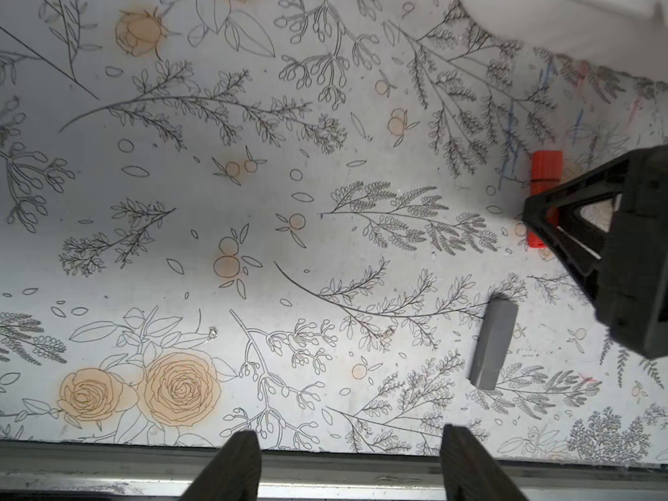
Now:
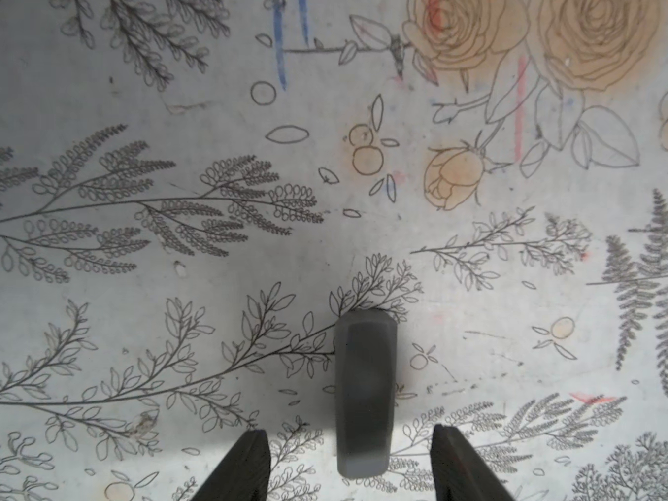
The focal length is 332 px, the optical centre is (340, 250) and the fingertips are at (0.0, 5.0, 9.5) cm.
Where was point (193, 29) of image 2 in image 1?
[474, 158]
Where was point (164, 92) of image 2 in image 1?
[455, 179]
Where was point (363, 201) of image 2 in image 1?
[514, 247]
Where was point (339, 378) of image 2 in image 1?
[481, 333]
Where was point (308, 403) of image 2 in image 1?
[463, 342]
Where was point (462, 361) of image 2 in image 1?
[535, 339]
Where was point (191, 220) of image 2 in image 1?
[446, 235]
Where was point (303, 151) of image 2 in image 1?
[498, 218]
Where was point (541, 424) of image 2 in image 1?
[562, 387]
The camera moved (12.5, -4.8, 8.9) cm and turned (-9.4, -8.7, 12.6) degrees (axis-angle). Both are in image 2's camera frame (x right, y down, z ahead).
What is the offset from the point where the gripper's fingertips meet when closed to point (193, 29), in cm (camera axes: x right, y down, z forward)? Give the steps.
In image 1: (474, 158)
Lens distortion: small
With the camera's turn undone = (474, 158) rotated by (9.4, 8.7, -12.6) degrees = (515, 48)
Parallax in x = 515 - 193 = 322 px
Pixels from centre = 515 - 340 = 175 px
Depth = (focal length * move right - pixels from centre * move ahead) / parallax = (332 * 12.5 - 175 * 8.9) / 322 = (4150 - 1557.5) / 322 = 2592.5 / 322 = 8.1 cm
Right of the camera ≈ -3.6 cm
Down from the camera ≈ -5.0 cm
From the fingertips = (right, down, depth) - fingertips = (-3.6, -5.0, 8.1) - (0.0, 5.0, 9.5) = (-3.6, -10.0, -1.4) cm
Would closing now pinch that exact spot? no
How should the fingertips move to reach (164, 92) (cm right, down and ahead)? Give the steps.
In image 1: (455, 179)
Lens distortion: small
With the camera's turn undone = (455, 179) rotated by (9.4, 8.7, -12.6) degrees = (496, 80)
Parallax in x = 496 - 164 = 332 px
Pixels from centre = 496 - 340 = 156 px
Depth = (focal length * move right - pixels from centre * move ahead) / parallax = (332 * 12.5 - 156 * 8.9) / 332 = (4150 - 1388.4) / 332 = 2761.6 / 332 = 8.3 cm
Right of the camera ≈ -4.4 cm
Down from the camera ≈ -3.7 cm
From the fingertips = (right, down, depth) - fingertips = (-4.4, -3.7, 8.3) - (0.0, 5.0, 9.5) = (-4.4, -8.7, -1.2) cm
Would closing now pinch that exact spot? no
